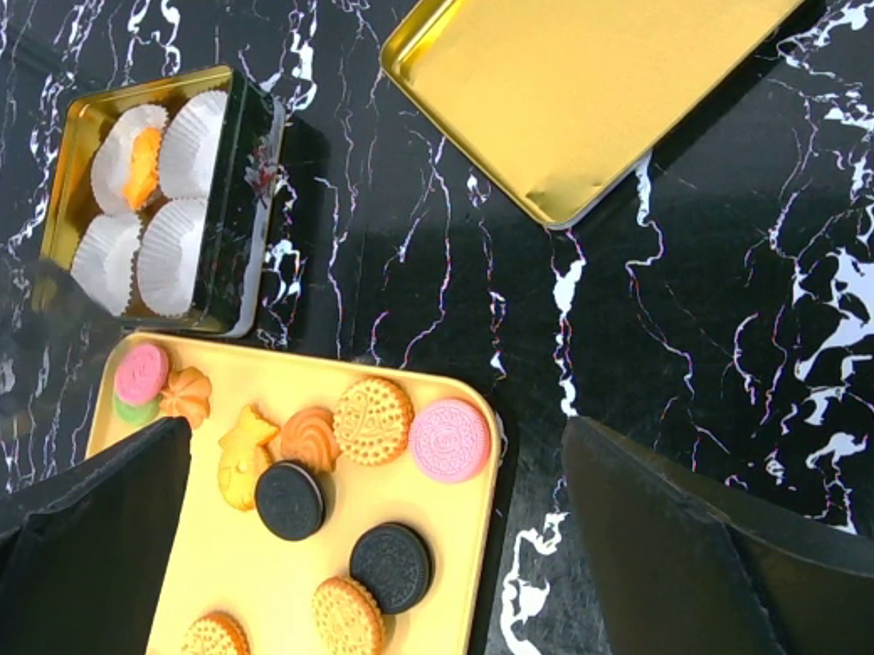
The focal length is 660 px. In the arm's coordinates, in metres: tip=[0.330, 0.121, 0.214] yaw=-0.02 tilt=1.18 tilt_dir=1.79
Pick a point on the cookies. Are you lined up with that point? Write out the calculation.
Cookies: pixel (372, 420)
Where the gripper would land if it went straight down: (584, 472)
Gap right in the image ≈ -0.109 m
Gap up in the image ≈ 0.031 m
Image right, in the arm's axes = (cos(yaw), sin(yaw)) = (cos(-0.02), sin(-0.02)) = (1.000, -0.020)
Image up, in the arm's axes = (-sin(yaw), cos(yaw)) = (0.020, 1.000)
Move = gap right × image right + gap up × image up = -0.109 × (1.000, -0.020) + 0.031 × (0.020, 1.000) = (-0.108, 0.033) m
Target = tip + move = (0.330, 0.121) + (-0.108, 0.033) = (0.222, 0.154) m
Distance to move = √((-0.108)² + 0.033²) = 0.113 m
Lined up (within 0.02 m)? 0.113 ≥ 0.02, so no
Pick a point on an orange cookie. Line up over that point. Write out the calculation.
Orange cookie: pixel (142, 163)
Where the gripper would land if it went straight down: (584, 472)
Gap right in the image ≈ -0.296 m
Gap up in the image ≈ 0.233 m
Image right, in the arm's axes = (cos(yaw), sin(yaw)) = (cos(-0.02), sin(-0.02)) = (1.000, -0.020)
Image up, in the arm's axes = (-sin(yaw), cos(yaw)) = (0.020, 1.000)
Move = gap right × image right + gap up × image up = -0.296 × (1.000, -0.020) + 0.233 × (0.020, 1.000) = (-0.291, 0.239) m
Target = tip + move = (0.330, 0.121) + (-0.291, 0.239) = (0.039, 0.360) m
Distance to move = √((-0.291)² + 0.239²) = 0.377 m
Already lined up (within 0.02 m)? 0.377 ≥ 0.02, so no
